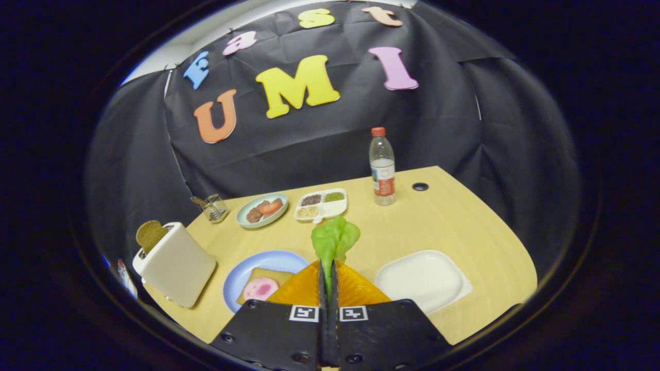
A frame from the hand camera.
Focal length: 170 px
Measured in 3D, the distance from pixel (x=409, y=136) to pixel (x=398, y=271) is 685 millimetres.
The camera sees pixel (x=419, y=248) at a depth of 274 millimetres.
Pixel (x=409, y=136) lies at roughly 690 millimetres from the camera.
